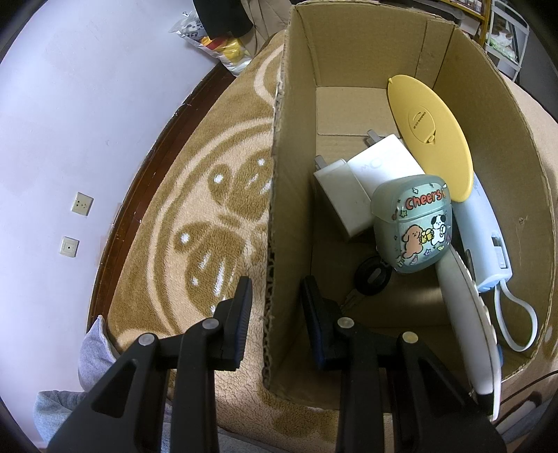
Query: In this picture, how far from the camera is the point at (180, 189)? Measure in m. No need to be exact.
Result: ~0.25 m
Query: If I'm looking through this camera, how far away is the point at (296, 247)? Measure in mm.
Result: ~108 mm
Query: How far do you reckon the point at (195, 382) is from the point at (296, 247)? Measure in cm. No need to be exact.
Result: ~8 cm
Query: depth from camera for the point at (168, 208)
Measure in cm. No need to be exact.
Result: ~24 cm
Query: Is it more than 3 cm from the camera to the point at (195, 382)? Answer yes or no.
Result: yes
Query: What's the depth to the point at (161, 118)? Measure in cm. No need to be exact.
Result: ~81 cm
